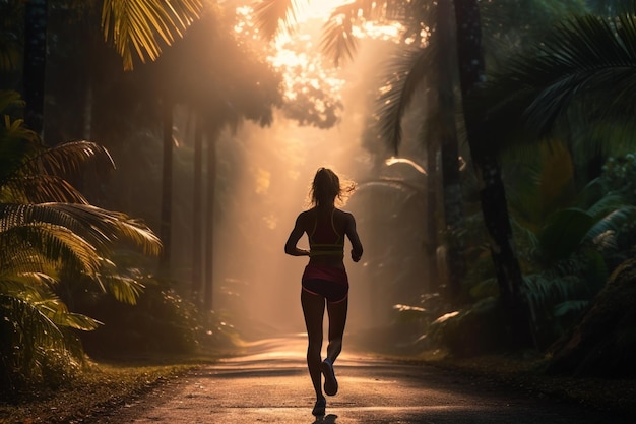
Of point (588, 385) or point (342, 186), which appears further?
point (588, 385)

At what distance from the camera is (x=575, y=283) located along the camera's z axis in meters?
19.8

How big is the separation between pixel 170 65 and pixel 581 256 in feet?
50.6

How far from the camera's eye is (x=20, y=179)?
11836mm

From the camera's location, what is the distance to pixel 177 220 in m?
46.8

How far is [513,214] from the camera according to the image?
23219 millimetres

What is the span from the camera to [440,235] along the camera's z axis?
99.0 feet

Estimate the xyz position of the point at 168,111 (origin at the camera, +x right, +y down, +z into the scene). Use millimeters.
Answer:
(-5090, -3417, 32062)

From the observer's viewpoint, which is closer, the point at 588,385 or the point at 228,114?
the point at 588,385

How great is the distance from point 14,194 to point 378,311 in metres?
62.0

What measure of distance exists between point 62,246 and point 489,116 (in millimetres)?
6201

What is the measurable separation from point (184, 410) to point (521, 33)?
91.1ft

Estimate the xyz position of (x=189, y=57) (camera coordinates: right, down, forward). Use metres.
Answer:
(-4.18, -5.02, 30.67)

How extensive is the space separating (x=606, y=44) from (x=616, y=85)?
540mm

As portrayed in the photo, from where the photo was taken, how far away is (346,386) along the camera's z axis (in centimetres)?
1191

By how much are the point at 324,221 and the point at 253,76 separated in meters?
27.4

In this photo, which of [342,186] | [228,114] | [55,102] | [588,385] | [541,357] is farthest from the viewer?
[228,114]

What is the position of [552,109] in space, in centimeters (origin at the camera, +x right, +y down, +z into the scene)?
(300, -132, 1210)

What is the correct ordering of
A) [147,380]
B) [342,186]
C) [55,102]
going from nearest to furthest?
[342,186] < [147,380] < [55,102]

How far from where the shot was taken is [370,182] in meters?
36.6

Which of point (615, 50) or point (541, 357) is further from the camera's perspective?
point (541, 357)

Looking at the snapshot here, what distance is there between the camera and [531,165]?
23531 mm

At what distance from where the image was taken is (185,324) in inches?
1053
